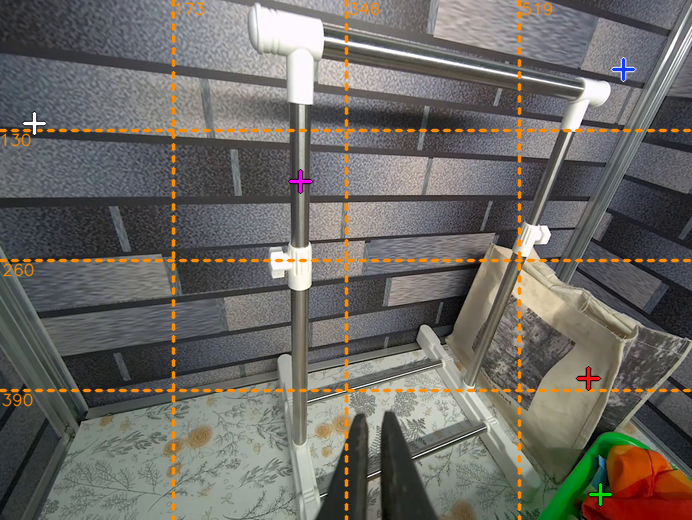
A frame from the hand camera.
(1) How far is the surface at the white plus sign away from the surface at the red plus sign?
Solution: Approx. 853 mm
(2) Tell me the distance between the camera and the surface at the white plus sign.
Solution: Approx. 387 mm
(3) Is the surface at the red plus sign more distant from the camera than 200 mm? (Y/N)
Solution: Y
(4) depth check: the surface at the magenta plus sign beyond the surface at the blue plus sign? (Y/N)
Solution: N
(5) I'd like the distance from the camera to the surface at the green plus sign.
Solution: Approx. 423 mm
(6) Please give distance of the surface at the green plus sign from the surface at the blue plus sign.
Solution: Approx. 768 mm
